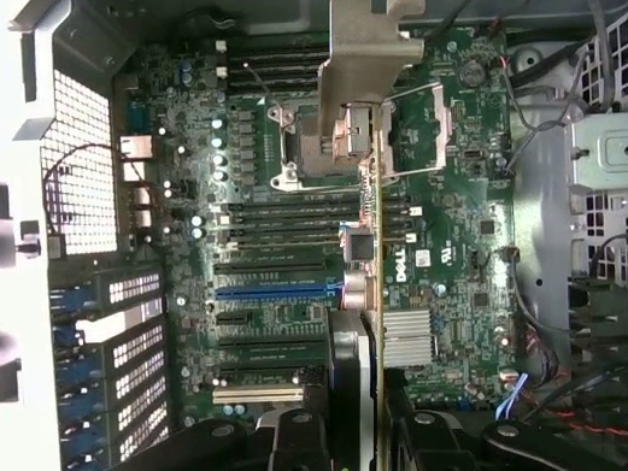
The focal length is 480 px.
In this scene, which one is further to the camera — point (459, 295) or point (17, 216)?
point (459, 295)

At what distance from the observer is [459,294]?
0.379m

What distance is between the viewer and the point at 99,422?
0.284 metres

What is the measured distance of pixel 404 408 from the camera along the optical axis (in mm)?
118

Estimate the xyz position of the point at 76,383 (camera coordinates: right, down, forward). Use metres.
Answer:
(-0.137, 0.086, 0.275)

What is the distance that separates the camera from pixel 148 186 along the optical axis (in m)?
0.372

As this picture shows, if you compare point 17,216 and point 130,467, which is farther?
point 17,216

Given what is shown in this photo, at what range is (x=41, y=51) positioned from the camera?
0.257 metres

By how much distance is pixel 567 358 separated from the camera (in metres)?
0.373

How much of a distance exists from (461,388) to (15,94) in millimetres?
365

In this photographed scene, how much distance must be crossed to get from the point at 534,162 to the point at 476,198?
62 millimetres

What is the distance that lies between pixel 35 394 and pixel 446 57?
0.361 meters

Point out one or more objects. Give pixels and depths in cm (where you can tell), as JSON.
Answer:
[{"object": "motherboard", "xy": [463, 223], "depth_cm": 37.8}, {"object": "gpu", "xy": [365, 248]}]

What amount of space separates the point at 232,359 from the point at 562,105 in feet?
1.132

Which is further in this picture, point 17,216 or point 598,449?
point 598,449

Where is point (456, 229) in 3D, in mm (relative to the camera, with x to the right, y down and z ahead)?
(115, -5, 379)

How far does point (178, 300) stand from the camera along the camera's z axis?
0.391 meters

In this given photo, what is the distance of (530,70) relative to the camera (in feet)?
1.266
